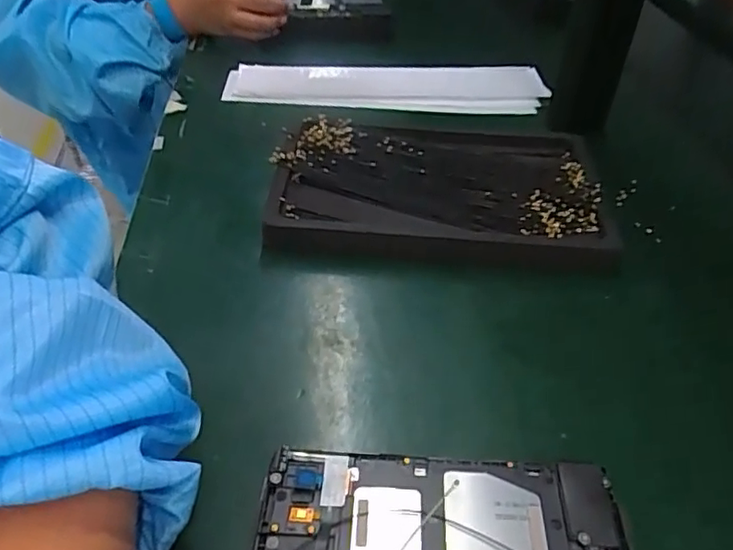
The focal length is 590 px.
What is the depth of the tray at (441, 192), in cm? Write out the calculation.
Edges: (264, 210), (618, 236)
Real span ≈ 26.6 cm
Apparent span = sqrt((618 - 264)^2 + (236 - 210)^2) = 355 px
Distance = focal length * real span / apparent span = 590 * 26.6 / 355 = 44.2 cm
